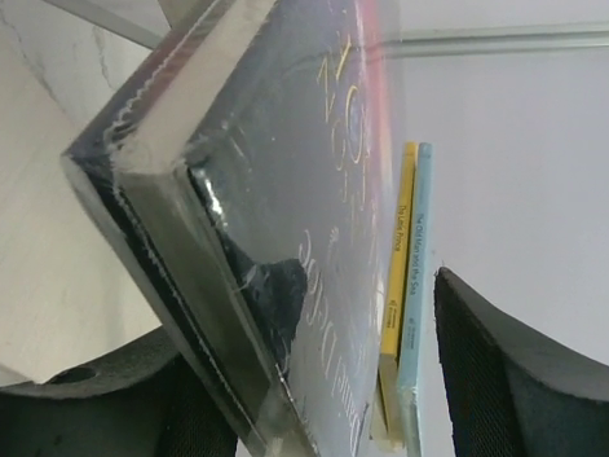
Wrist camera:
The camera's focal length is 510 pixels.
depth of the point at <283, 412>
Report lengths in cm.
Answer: It's about 8.8 centimetres away.
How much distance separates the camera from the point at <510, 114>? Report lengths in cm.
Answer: Approximately 69.2 centimetres.
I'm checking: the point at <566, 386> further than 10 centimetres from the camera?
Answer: No
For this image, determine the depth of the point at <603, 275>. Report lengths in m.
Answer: Depth: 0.677 metres.
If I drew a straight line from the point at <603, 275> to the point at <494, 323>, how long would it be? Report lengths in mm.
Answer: They're about 695 millimetres apart.
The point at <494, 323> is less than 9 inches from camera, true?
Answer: Yes
